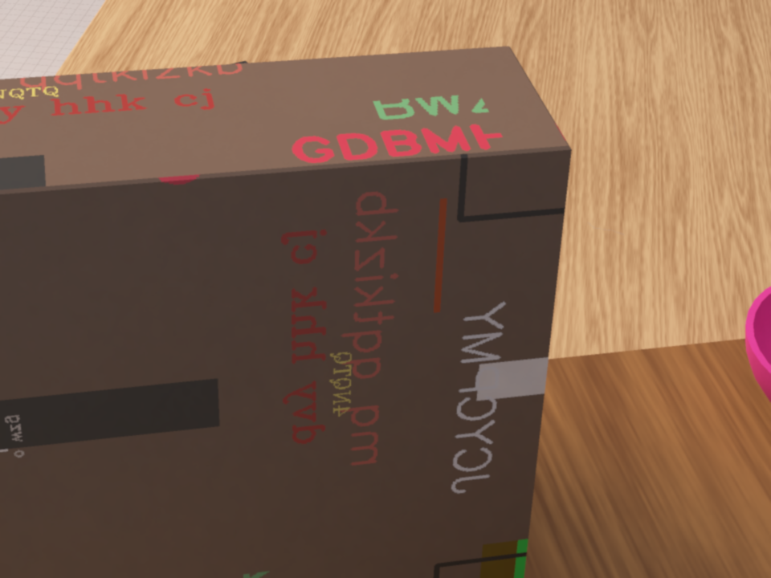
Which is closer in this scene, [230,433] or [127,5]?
[230,433]

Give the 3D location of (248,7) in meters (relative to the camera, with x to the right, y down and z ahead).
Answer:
(-0.083, -0.170, 0.952)

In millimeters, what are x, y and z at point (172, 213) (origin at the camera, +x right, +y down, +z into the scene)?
(-54, -19, 396)

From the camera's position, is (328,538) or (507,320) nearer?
(507,320)

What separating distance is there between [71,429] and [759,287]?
391 mm

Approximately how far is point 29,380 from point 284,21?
1.818 ft

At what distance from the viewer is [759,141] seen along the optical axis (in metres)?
0.834

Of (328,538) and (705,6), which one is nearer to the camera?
(328,538)

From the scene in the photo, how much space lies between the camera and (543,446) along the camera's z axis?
0.623 metres

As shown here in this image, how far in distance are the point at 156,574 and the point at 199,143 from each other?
0.138m

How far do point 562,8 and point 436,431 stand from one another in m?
0.560

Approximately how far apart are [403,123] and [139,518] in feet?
0.453

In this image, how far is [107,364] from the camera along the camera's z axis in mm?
418

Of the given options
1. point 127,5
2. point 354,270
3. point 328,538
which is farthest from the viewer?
point 127,5

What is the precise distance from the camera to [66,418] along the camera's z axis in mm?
426

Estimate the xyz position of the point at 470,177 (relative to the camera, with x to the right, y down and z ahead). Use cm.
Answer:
(2.2, -2.9, 40.8)

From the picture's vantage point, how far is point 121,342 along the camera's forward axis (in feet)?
1.363

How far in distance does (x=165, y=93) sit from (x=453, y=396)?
0.386ft

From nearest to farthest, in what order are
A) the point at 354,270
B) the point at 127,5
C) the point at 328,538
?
1. the point at 354,270
2. the point at 328,538
3. the point at 127,5

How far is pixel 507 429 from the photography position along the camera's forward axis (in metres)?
0.461

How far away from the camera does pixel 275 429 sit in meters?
0.443

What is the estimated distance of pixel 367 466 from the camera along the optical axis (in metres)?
0.458

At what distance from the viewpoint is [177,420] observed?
1.424 feet
